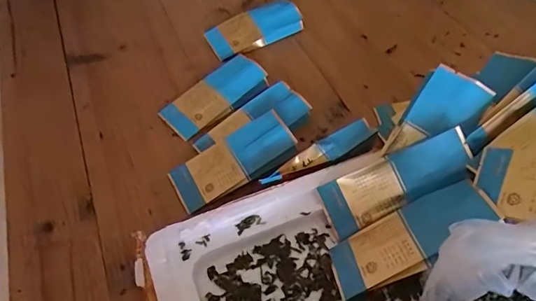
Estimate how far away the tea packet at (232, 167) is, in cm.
42.4
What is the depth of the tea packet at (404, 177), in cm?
35.2
